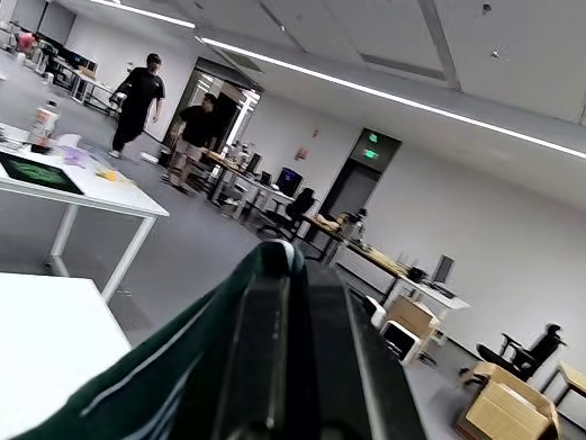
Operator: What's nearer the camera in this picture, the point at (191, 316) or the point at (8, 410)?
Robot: the point at (191, 316)
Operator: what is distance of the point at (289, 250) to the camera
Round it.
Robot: 0.10 m
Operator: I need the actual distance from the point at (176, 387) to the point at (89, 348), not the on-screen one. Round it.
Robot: 0.64 m
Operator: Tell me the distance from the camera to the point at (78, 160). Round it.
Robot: 1.41 m
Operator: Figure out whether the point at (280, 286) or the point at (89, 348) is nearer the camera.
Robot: the point at (280, 286)
